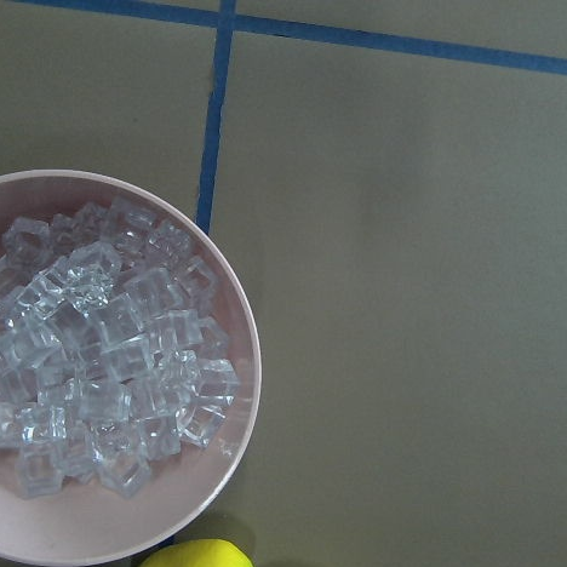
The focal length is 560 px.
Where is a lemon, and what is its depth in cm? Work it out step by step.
Pixel: (202, 560)
Edge pixels: (145, 560), (248, 560)
Size in the image = 248 − 145 = 103 px
Physical size ≈ 6.7 cm
Distance = focal length × physical size ÷ size in the image = 560 × 6.7 ÷ 103 = 36.4 cm
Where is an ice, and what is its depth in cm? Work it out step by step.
Pixel: (41, 477)
Edge pixels: (16, 473), (58, 465)
Size in the image = √((58 − 16)² + (473 − 465)²) = 43 px
Physical size ≈ 2.7 cm
Distance = focal length × physical size ÷ size in the image = 560 × 2.7 ÷ 43 = 35.2 cm
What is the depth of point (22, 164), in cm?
36.5
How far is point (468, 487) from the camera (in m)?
0.39
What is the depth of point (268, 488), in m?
0.39
